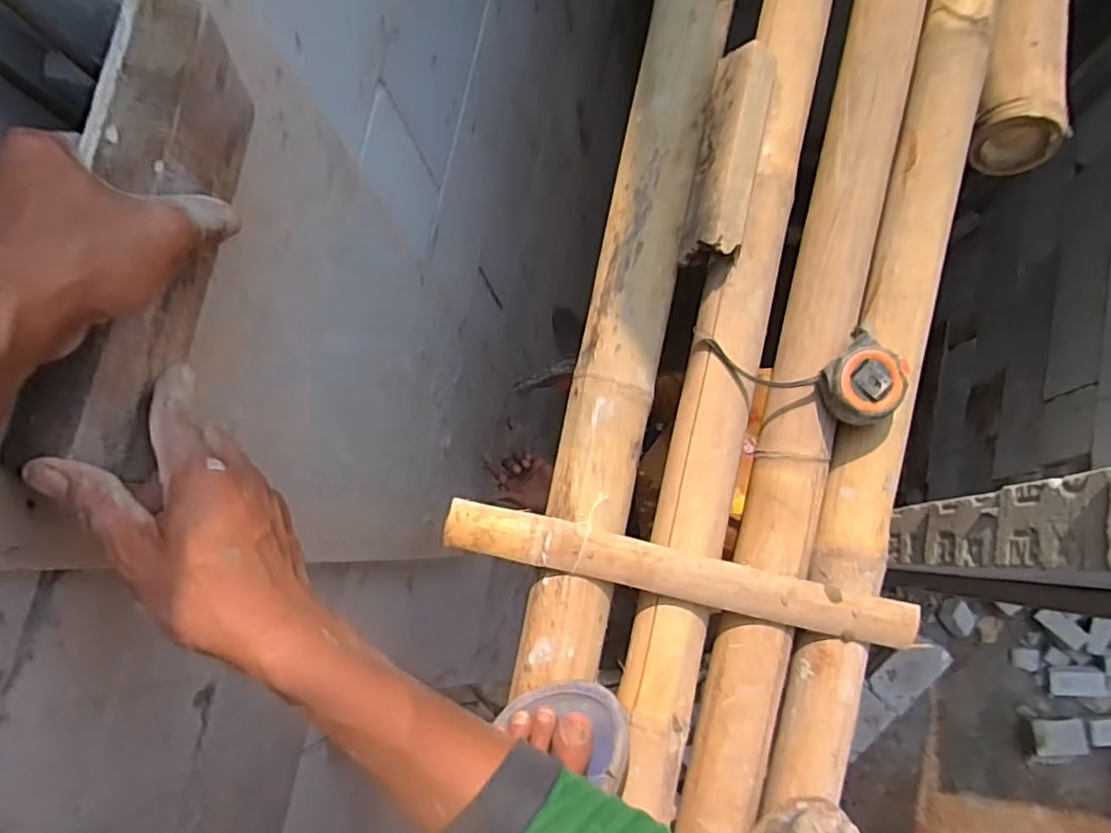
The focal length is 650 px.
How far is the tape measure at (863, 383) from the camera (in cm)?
58.1
